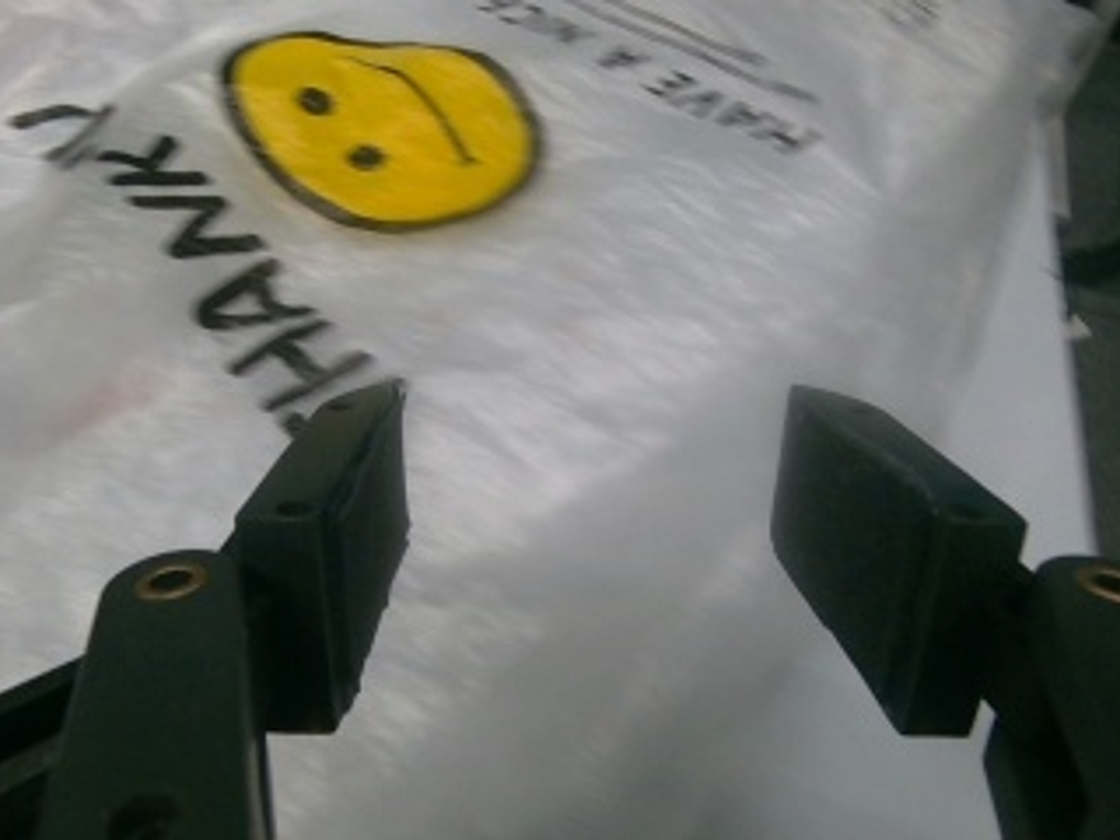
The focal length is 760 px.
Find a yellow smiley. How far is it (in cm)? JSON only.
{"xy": [379, 127], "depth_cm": 24.2}
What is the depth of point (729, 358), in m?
0.18
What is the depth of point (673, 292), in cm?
19.3
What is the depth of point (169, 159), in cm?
23.7
